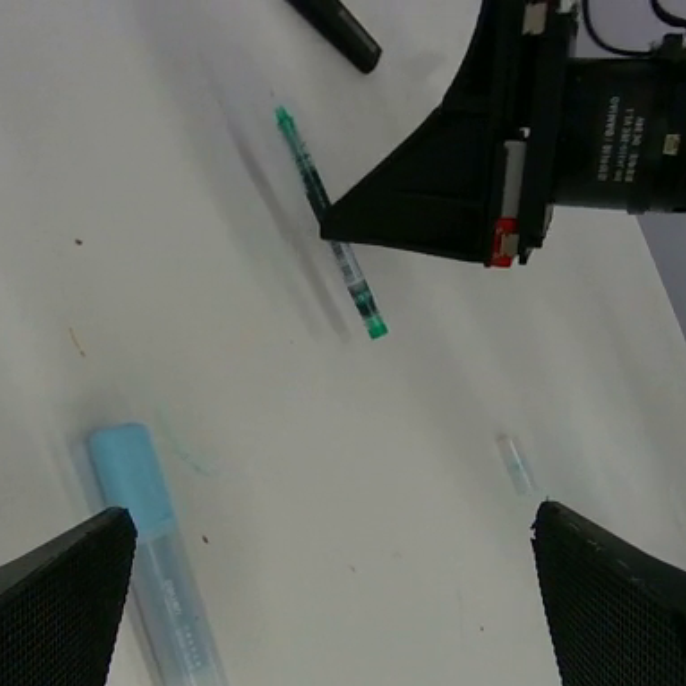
An arrow drawn on the photo from the thin green pen located at (359,291) to the blue cap located at (124,461) points which way horizontally, left or right?
A: right
B: left
B: left
A cursor meant for the thin green pen located at (359,291) was placed on the blue cap located at (124,461) by mistake. Which direction, as seen in this photo, corrects it: left or right?
A: left
B: right
B: right
Counting pixel rows from the top of the image, which of the thin green pen located at (359,291) or the blue cap located at (124,461) has the lower row index?
A: the blue cap
B: the thin green pen
B: the thin green pen
